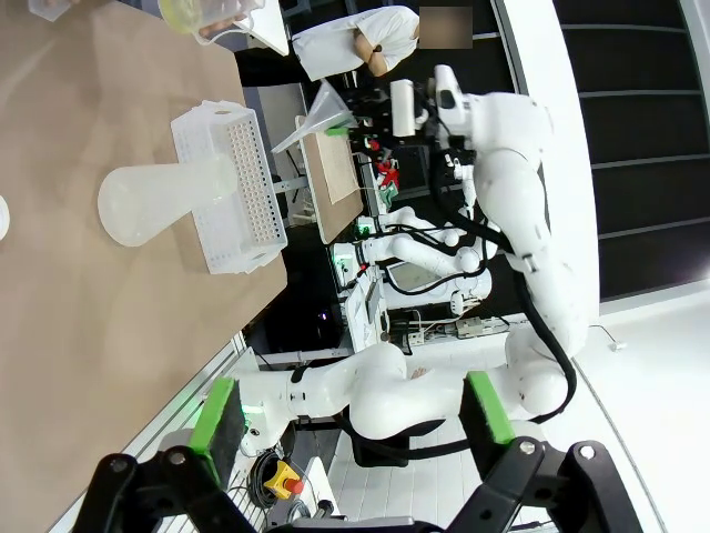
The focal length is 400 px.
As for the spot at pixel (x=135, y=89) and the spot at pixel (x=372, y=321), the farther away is the spot at pixel (x=372, y=321).
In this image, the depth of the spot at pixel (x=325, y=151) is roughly 2.0 metres.
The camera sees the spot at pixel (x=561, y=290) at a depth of 0.6 metres.
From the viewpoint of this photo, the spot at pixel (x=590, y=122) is 3.8 metres away.
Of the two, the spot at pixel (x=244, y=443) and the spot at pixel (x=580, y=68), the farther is the spot at pixel (x=580, y=68).
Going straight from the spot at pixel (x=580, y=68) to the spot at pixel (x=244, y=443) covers 4.9 metres.
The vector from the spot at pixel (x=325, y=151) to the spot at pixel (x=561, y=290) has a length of 1.7 metres.
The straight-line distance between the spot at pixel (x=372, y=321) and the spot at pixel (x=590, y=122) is 3.6 metres.
